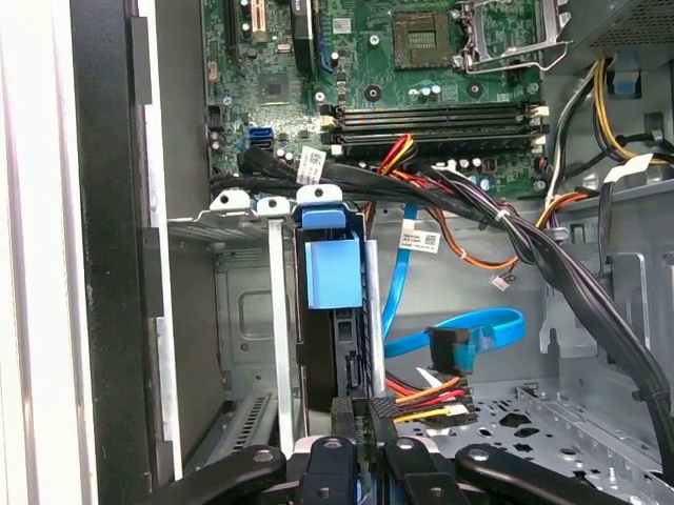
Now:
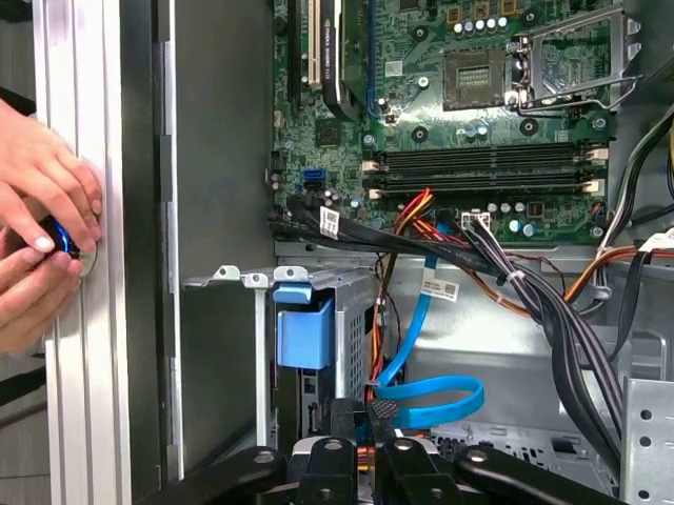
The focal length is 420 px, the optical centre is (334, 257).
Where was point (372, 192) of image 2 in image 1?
[335, 147]
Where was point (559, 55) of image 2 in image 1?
[495, 25]
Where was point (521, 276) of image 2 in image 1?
[508, 214]
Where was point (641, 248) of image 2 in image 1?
[607, 180]
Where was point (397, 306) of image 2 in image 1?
hidden
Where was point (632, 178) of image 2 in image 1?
[563, 136]
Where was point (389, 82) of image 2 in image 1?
[337, 39]
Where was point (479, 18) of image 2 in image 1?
out of view
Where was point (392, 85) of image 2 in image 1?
[341, 42]
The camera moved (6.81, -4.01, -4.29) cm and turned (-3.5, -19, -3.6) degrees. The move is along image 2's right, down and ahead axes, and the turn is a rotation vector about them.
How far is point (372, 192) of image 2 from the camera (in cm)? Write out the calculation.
Match in image 1: (335, 147)
Lens distortion: small
Without the rotation = (335, 147) rotated by (3.5, 19, 3.6) degrees = (490, 116)
Shift in x = 490 - 372 = 118 px
Pixels from centre = 490 - 334 = 156 px
Depth = (focal length * move right - pixels from centre * move ahead) / shift = (420 * 6.81 - 156 * (-4.29)) / 118 = (2860.2 - (-669.24)) / 118 = 3529.44 / 118 = 29.9 cm
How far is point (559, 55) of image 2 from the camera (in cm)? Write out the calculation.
Match in image 1: (495, 25)
Lens distortion: small
Without the rotation = (495, 25) rotated by (3.5, 19, 3.6) degrees = (720, -51)
Shift in x = 720 - 559 = 161 px
Pixels from centre = 720 - 334 = 386 px
Depth = (focal length * move right - pixels from centre * move ahead) / shift = (420 * 6.81 - 386 * (-4.29)) / 161 = (2860.2 - (-1655.94)) / 161 = 4516.14 / 161 = 28.1 cm
